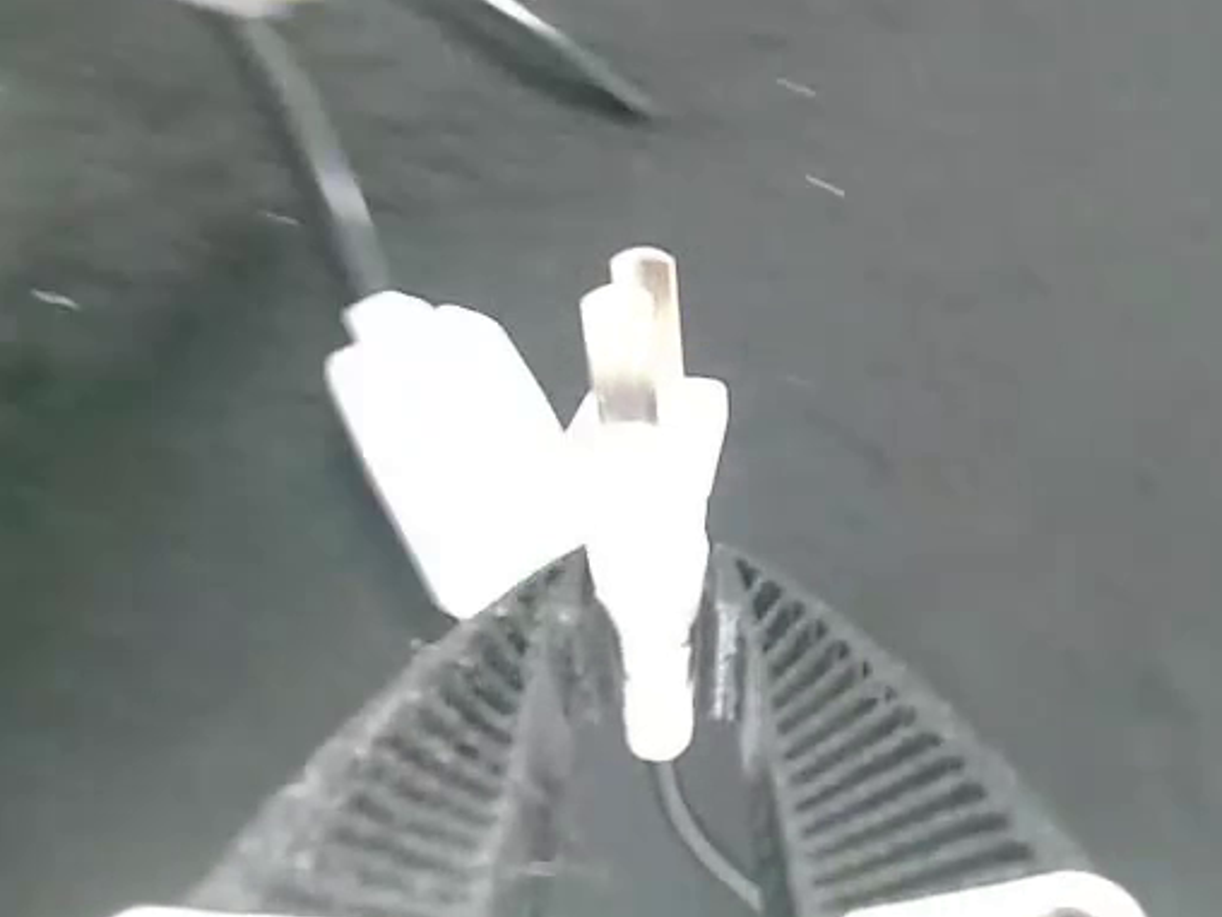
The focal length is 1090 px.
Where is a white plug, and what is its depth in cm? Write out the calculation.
Pixel: (451, 422)
Edges: (371, 480), (544, 394)
Apparent span = √((544 − 371)² + (480 − 394)²) = 193 px
Actual span ≈ 3.4 cm
Distance = focal length × actual span / apparent span = 1090 × 3.4 / 193 = 19.2 cm
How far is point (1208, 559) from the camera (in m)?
0.26
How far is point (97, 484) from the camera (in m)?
0.18
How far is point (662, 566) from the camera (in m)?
0.12
